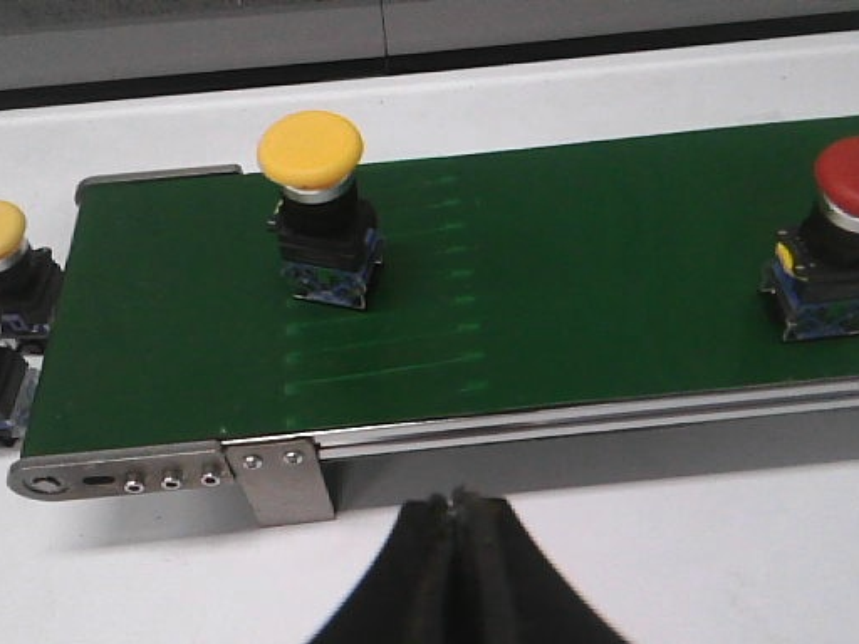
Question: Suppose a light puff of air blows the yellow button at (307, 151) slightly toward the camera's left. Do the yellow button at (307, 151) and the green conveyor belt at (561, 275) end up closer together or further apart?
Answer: further apart

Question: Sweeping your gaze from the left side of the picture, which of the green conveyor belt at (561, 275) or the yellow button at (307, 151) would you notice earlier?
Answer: the yellow button

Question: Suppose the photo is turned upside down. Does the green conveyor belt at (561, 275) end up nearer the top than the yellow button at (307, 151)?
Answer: yes

